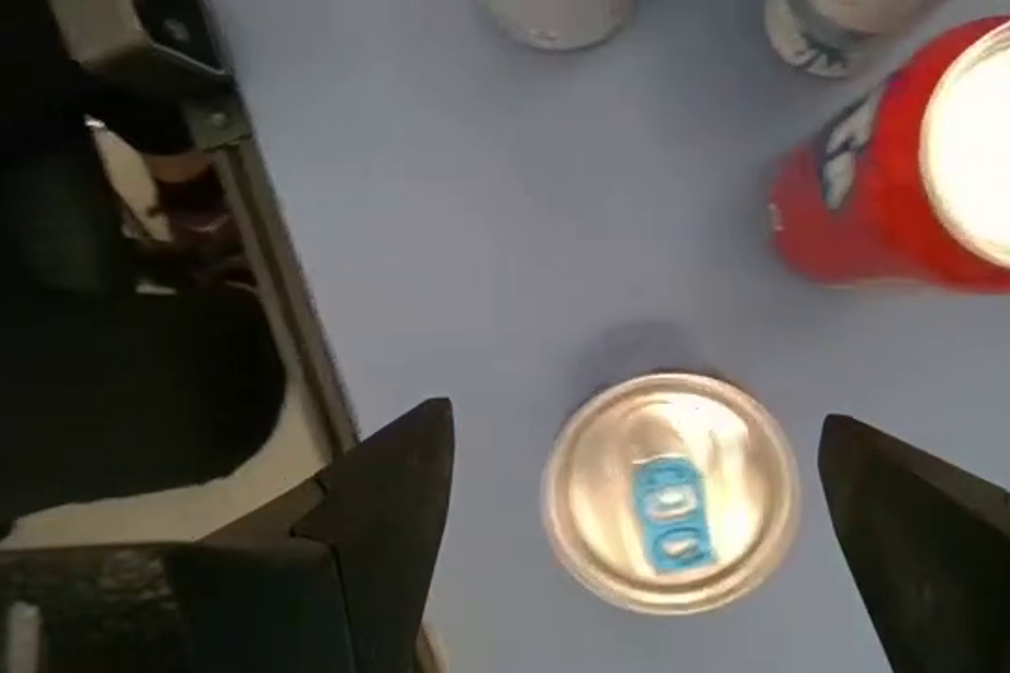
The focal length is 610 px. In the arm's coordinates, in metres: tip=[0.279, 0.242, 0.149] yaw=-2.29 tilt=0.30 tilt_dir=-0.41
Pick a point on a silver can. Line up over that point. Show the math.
Silver can: pixel (577, 30)
Where the gripper would land: (646, 354)
Offset right in the image ≈ -0.029 m
Offset up in the image ≈ 0.134 m
Image right, in the arm's axes = (cos(yaw), sin(yaw)) = (cos(-2.29), sin(-2.29)) = (-0.659, -0.752)
Image up, in the arm's axes = (-sin(yaw), cos(yaw)) = (0.752, -0.659)
Move = offset right × image right + offset up × image up = -0.029 × (-0.659, -0.752) + 0.134 × (0.752, -0.659) = (0.120, -0.066) m
New position = tip + move = (0.279, 0.242) + (0.120, -0.066) = (0.399, 0.176) m
Length of the move = √(0.120² + (-0.066)²) = 0.137 m
Lined up to begin with (within 0.02 m)? 0.137 ≥ 0.02, so no
